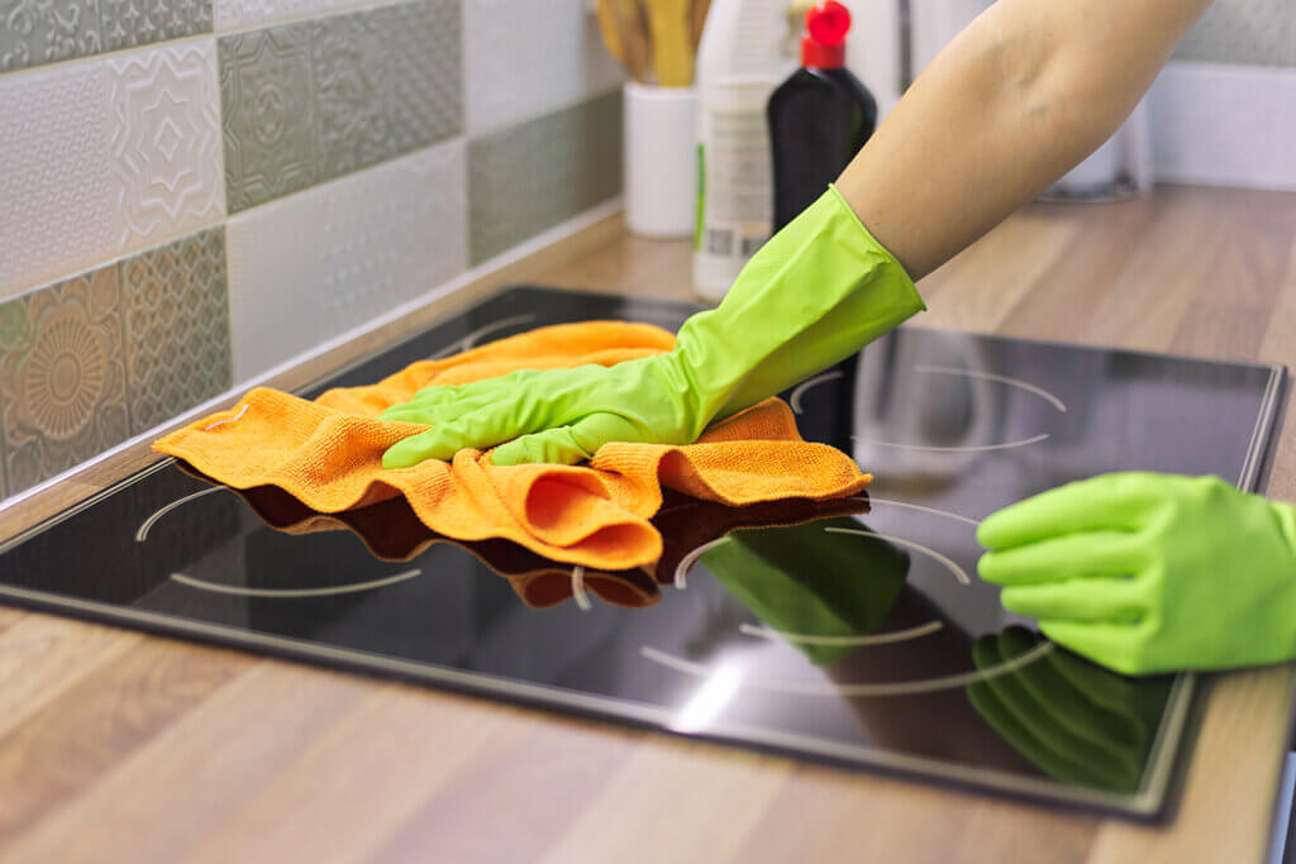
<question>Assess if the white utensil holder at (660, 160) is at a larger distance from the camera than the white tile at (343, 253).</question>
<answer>Yep</answer>
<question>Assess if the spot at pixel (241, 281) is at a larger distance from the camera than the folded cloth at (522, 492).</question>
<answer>Yep</answer>
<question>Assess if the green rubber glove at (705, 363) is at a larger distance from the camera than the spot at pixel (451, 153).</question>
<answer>Nope</answer>
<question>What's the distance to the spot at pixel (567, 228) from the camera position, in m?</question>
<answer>1.597 m or so.</answer>
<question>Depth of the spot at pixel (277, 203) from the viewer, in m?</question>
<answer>Approximately 1.241 m.</answer>
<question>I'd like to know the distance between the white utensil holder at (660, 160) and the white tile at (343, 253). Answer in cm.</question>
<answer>31.7 cm</answer>
